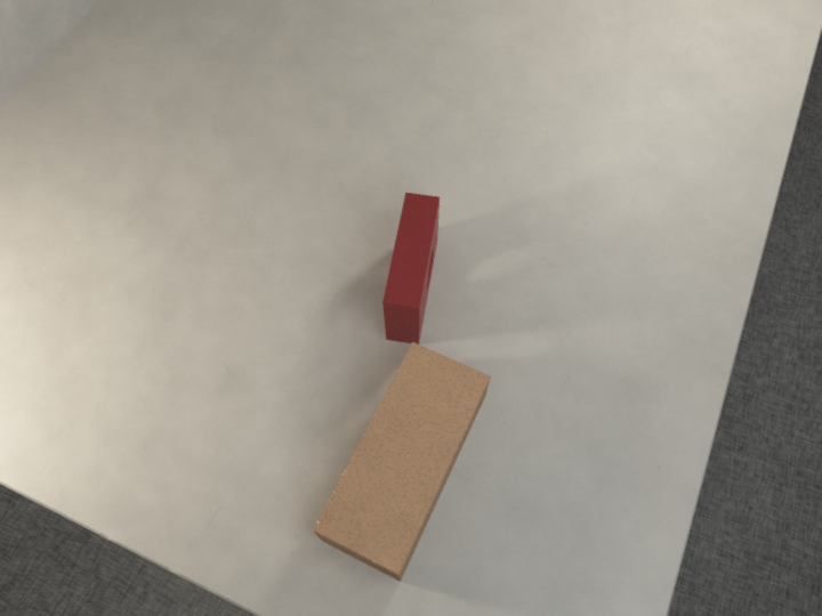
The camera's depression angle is 64°.
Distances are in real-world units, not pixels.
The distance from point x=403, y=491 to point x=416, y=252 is 21.1 cm.
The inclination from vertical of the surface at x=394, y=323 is 0°.
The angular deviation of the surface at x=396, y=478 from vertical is 90°.
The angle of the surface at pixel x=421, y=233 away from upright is 90°.
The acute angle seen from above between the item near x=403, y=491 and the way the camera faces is 27°.
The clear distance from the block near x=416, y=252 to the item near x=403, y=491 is 2.2 cm.
